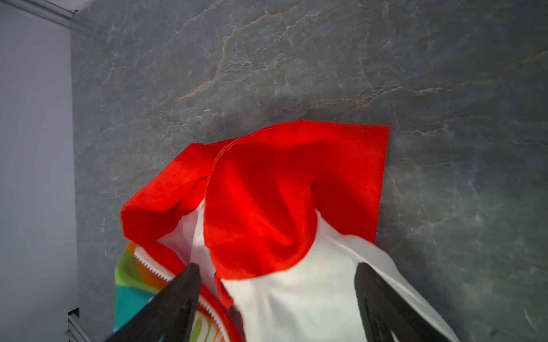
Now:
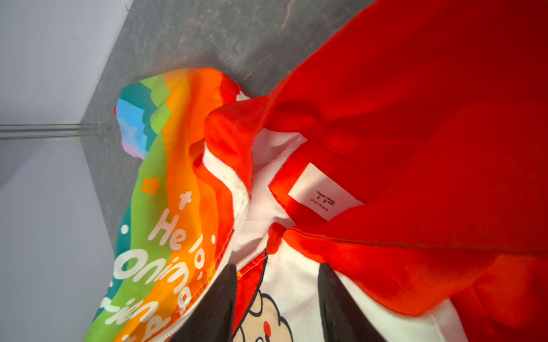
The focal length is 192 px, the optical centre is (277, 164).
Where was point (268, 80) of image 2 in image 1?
[466, 114]
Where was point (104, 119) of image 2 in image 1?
[123, 27]
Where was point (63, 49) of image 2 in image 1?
out of view
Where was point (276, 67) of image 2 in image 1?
[492, 104]
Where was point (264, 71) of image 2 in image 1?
[465, 99]
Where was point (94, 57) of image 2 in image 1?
out of view
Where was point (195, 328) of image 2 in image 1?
on the gripper
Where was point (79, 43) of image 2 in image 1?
out of view
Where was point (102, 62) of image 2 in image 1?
out of view
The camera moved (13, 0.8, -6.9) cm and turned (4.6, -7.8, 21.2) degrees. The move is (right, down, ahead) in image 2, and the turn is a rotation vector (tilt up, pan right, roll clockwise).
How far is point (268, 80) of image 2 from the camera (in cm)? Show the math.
In image 1: (466, 114)
Lens distortion: small
Without the rotation = (466, 114) rotated by (-4.6, 7.8, -21.2) degrees = (483, 47)
Parallax in x = 483 - 268 = 215 px
Pixels from centre = 483 - 277 = 206 px
Depth = (focal length * move right - pixels from centre * move ahead) / parallax = (192 * 13 - 206 * (-6.9)) / 215 = (2496 - (-1421.4)) / 215 = 3917.4 / 215 = 18.2 cm
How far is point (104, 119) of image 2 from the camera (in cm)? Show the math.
In image 1: (123, 27)
Lens distortion: small, but non-square pixels can throw off triangulation
Depth: about 44.8 cm
